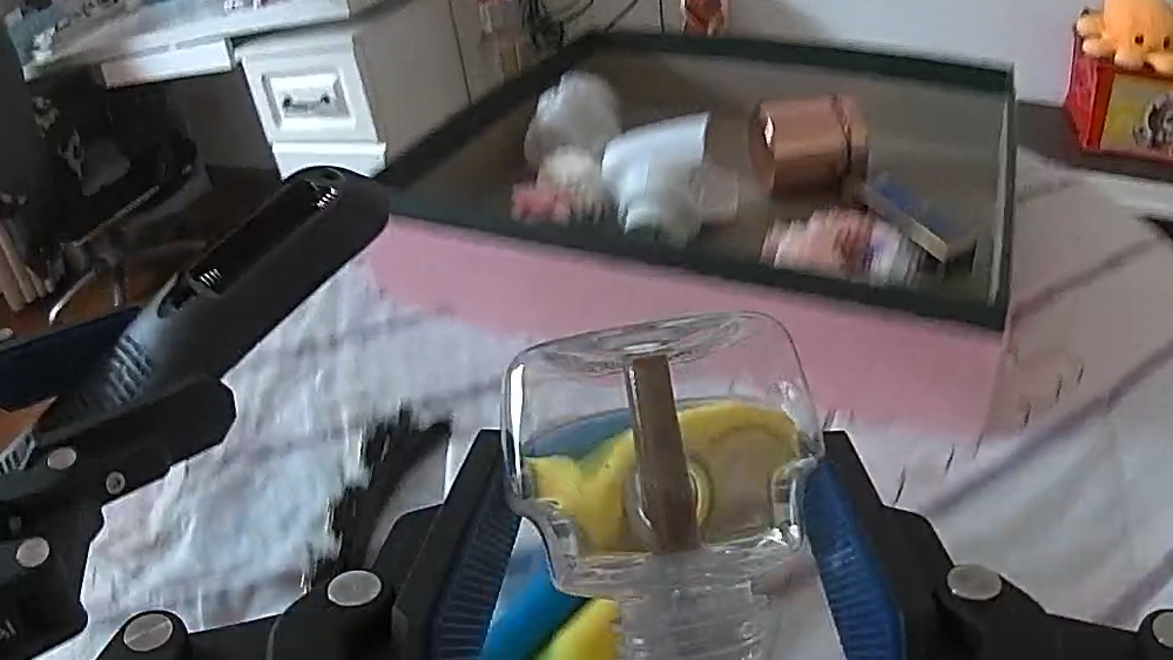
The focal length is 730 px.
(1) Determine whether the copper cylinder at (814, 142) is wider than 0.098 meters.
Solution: No.
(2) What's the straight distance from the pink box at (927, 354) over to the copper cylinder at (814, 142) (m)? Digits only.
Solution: 0.155
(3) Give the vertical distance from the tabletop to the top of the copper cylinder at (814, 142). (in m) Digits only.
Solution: 0.047
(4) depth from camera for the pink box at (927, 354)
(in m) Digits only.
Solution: 0.223
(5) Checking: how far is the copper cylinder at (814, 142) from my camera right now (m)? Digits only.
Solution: 0.349
